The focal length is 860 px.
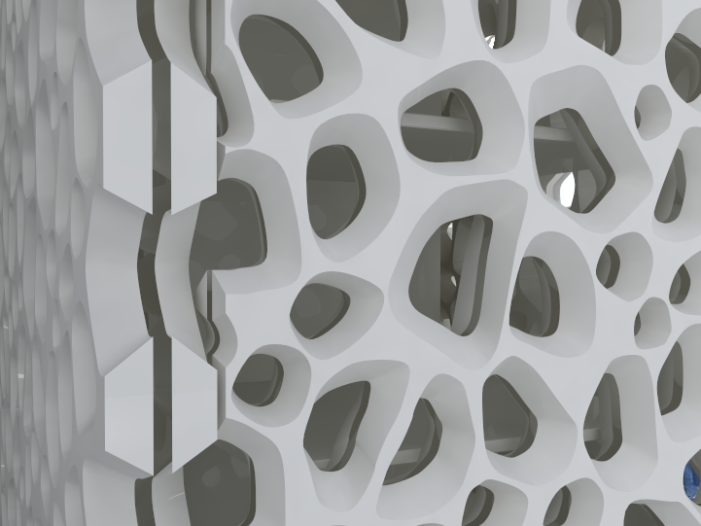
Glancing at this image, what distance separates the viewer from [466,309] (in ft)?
3.94

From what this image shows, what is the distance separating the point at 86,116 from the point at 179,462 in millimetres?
441

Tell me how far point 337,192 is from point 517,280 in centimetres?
50

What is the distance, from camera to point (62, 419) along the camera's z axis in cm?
121

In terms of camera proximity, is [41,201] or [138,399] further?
[41,201]

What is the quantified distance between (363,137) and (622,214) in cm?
42

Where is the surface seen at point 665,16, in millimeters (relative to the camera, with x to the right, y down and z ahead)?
(459, -360, 1250)

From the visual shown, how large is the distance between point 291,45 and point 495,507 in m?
1.22

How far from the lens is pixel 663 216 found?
53.9 inches

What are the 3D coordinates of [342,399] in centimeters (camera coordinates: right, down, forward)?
(-2, 27, 170)

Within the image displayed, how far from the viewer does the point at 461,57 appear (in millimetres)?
1095

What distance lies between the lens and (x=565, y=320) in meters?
1.22

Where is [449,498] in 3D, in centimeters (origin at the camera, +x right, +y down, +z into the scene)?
(13, 30, 109)

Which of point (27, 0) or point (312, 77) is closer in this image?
point (27, 0)

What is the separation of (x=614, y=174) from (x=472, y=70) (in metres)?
0.37

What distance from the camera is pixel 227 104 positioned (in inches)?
39.5

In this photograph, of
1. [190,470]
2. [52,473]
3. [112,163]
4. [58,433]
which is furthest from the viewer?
[190,470]

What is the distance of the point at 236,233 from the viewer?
1942 mm

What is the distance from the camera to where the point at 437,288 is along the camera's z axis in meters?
2.17

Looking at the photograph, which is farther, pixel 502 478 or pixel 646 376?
pixel 646 376

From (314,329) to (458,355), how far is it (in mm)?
941

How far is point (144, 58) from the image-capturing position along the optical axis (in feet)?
3.06

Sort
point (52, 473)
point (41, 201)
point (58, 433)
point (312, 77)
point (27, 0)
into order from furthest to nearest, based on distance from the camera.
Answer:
point (312, 77) → point (27, 0) → point (41, 201) → point (52, 473) → point (58, 433)
